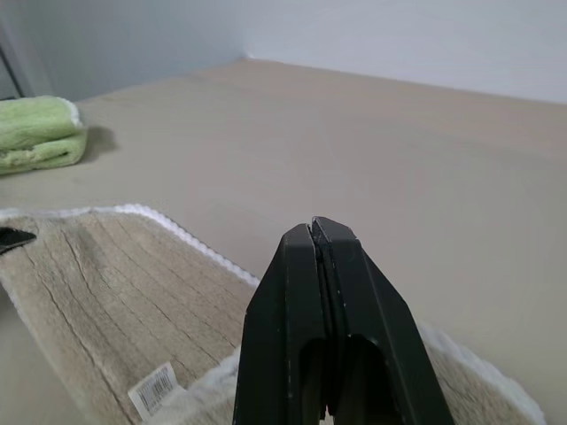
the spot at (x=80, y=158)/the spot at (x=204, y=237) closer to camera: The spot at (x=204, y=237).
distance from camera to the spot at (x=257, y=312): 6 cm.
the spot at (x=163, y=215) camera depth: 31 cm.
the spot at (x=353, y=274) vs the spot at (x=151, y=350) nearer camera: The spot at (x=353, y=274).
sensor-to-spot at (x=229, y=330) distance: 20 cm.
